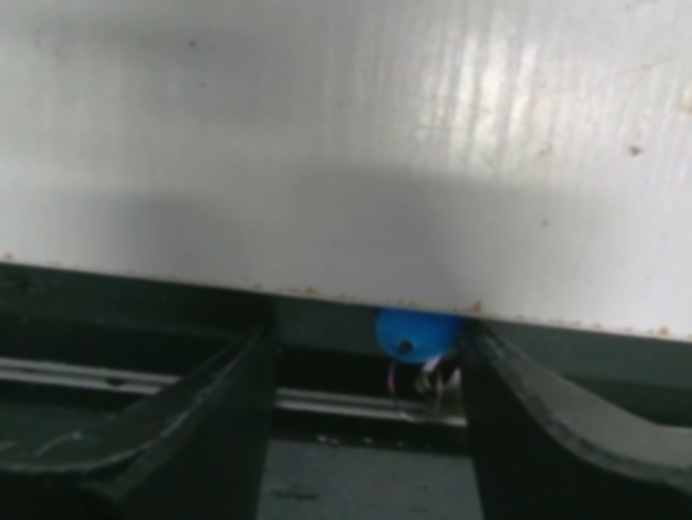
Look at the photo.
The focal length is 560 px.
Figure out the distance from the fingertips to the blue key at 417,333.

Distance is 2.1 cm.

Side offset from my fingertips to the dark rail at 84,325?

It's 7.6 cm to the left.

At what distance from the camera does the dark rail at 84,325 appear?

14.7 cm from the camera.

